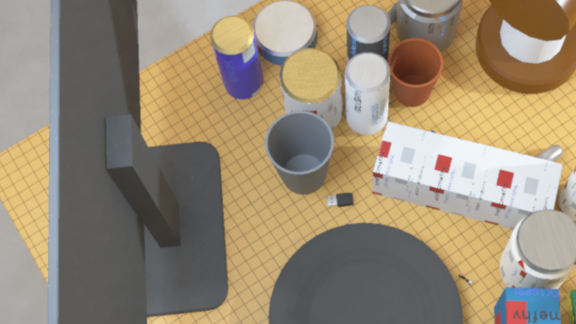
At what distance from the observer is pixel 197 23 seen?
7.440 ft

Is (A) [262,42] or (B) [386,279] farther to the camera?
(A) [262,42]

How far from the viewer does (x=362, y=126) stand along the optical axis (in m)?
1.201

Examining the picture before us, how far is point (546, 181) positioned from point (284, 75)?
1.095 ft

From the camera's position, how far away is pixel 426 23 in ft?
3.880

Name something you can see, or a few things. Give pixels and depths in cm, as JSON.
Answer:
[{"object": "cup", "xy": [300, 150], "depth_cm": 121.3}, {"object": "can", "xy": [237, 57], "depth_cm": 114.7}]

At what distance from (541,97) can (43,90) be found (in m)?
1.341

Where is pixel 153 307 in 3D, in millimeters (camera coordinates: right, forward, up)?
(-161, 1156, -174)

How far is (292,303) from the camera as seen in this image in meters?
1.143

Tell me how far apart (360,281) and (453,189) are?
0.160 m

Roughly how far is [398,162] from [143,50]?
1.243 metres

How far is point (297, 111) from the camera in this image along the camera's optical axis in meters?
1.134

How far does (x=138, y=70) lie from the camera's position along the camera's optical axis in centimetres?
116.9

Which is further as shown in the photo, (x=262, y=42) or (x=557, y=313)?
(x=262, y=42)

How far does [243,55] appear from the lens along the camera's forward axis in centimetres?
114.8

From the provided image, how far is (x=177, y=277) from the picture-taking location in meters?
1.168

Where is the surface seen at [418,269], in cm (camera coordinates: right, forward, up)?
(15.8, 114.8, -13.0)
